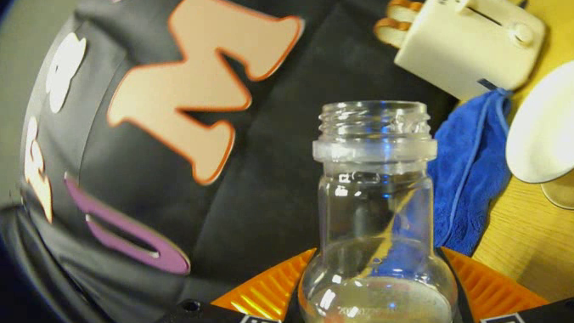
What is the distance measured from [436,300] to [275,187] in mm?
422

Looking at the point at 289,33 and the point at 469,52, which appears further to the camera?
the point at 289,33

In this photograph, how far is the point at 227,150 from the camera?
0.485 meters

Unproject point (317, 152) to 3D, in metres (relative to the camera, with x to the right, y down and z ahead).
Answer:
(0.010, -0.003, 0.092)

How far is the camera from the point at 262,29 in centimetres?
46.7

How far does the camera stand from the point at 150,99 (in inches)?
19.65

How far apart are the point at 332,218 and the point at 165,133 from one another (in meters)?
0.490

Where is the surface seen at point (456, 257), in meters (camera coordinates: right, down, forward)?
(0.072, 0.053, 0.099)

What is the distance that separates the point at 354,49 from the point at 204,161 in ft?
1.184

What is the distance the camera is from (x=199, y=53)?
484 mm

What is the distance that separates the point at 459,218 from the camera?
0.223 metres

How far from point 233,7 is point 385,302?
0.591 metres

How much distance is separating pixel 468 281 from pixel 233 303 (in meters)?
0.092

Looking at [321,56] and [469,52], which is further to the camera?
[321,56]

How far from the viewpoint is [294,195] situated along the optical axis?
48.7 centimetres

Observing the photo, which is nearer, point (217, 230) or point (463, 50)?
point (463, 50)

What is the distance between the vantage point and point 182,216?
511mm

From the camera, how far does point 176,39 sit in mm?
491

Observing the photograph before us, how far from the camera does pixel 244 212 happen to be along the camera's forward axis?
50.2 cm

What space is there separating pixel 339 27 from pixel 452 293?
517mm

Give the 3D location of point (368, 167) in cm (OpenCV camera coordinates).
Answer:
(2.5, 0.2, 8.1)
